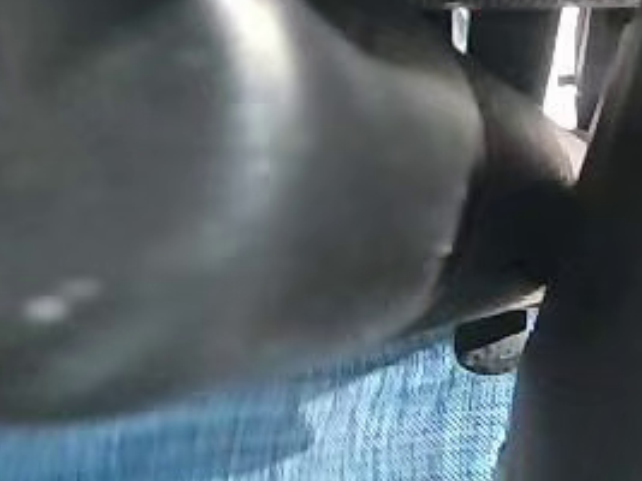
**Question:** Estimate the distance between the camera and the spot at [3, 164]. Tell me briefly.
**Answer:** I'd say 5 cm.

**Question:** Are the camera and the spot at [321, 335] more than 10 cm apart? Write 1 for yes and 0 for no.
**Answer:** 0

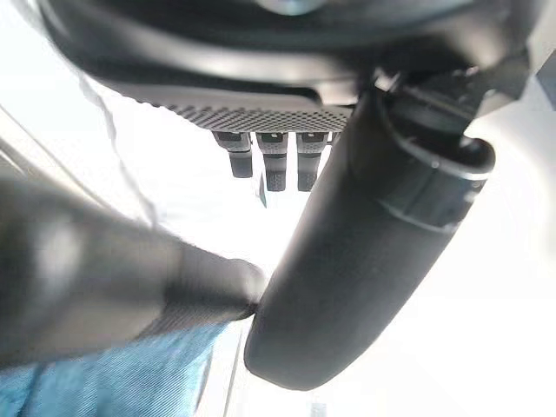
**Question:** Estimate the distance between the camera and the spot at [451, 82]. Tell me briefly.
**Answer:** I'd say 6 cm.

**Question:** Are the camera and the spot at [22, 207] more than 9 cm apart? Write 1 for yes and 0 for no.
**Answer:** 0

